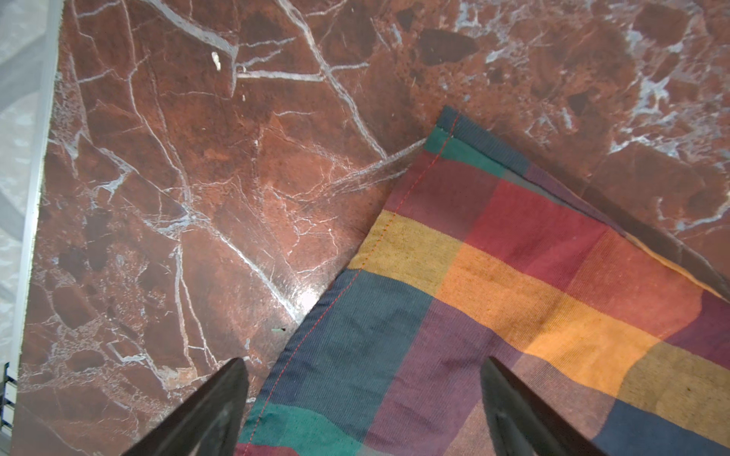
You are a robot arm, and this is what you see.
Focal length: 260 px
Estimate the camera's range to the surface at (338, 158). Report lengths in centimeters. Write numbers in words. -> fourteen centimetres
I want to know how far the surface at (500, 310) is from the camera. Report lengths in centimeters. Write numbers in words. -> fourteen centimetres
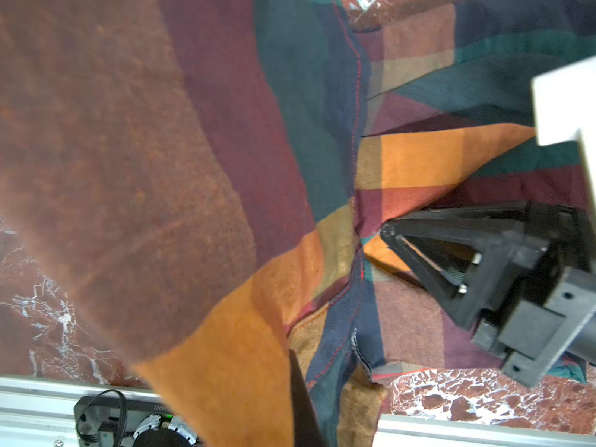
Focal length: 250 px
Estimate the camera's range to the surface at (462, 142). Report lengths in centimeters. Write numbers in words. -> nineteen centimetres
I want to know how far the surface at (556, 15) is from the camera. Report lengths in centimeters. Write numbers in words. -> eighteen centimetres
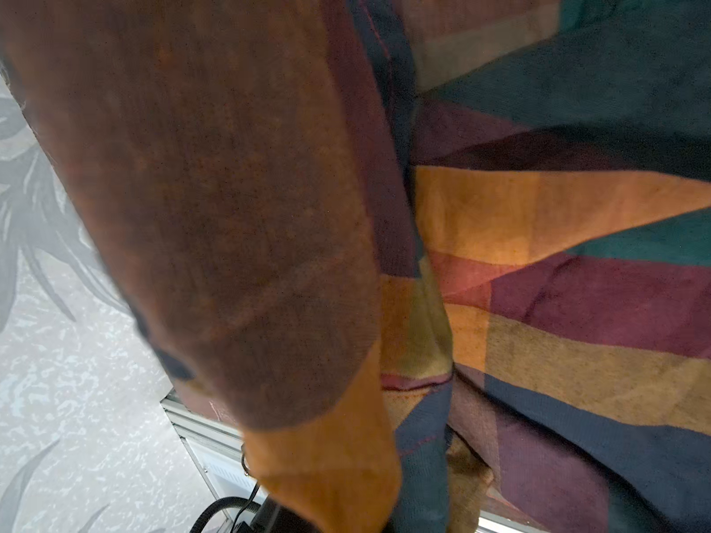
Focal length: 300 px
Estimate the camera's range to the surface at (685, 419). Report lengths in centimeters. Write numbers in words. -> twelve centimetres
I want to know how far the surface at (534, 312) is from the camera. Report lengths in centimeters. Write numbers in words. -> fourteen centimetres
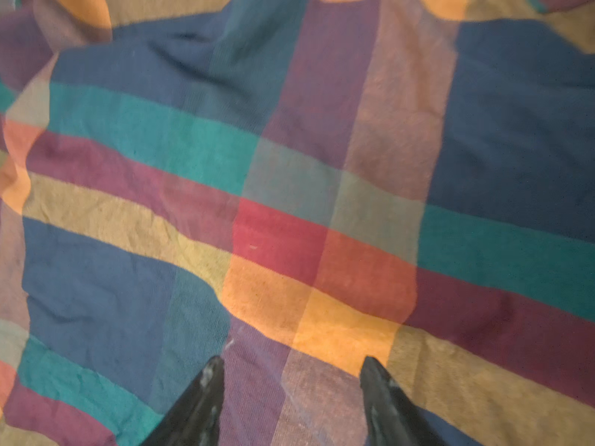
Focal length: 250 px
Estimate the camera's range to the surface at (228, 180). Report lengths in centimeters. Write numbers in words. -> fifteen centimetres
I want to know how far the surface at (529, 369) is from the camera. Report lengths in centimeters. Write numbers in words. -> twelve centimetres
